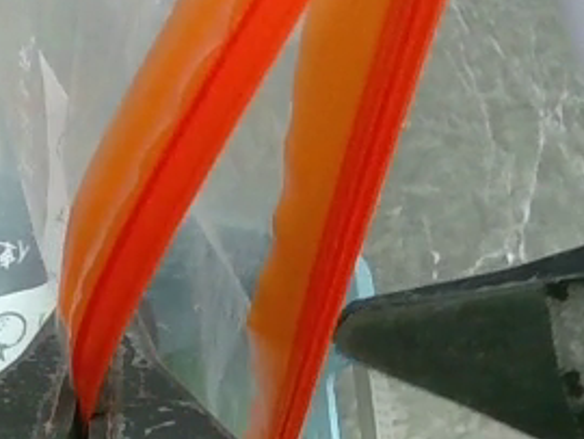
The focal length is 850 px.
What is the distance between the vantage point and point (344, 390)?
475 mm

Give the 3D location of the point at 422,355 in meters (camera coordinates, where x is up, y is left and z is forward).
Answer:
(-0.033, -0.030, 0.212)

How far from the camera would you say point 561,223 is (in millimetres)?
751

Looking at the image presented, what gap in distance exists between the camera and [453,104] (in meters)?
0.74

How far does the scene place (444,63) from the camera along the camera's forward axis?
2.507 feet

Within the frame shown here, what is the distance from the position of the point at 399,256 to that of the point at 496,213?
0.12m

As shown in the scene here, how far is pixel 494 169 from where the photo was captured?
2.412 feet

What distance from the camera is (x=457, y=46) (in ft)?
2.58

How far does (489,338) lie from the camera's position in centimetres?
20.9

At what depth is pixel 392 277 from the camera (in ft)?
2.02

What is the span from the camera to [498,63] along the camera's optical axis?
2.661ft

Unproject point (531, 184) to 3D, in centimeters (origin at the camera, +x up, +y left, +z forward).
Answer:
(2.9, -19.6, 75.3)

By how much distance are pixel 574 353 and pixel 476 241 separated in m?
0.48

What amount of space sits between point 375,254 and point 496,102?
0.24 m

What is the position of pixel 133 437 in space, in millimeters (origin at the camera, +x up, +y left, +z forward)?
(-24, 18, 92)
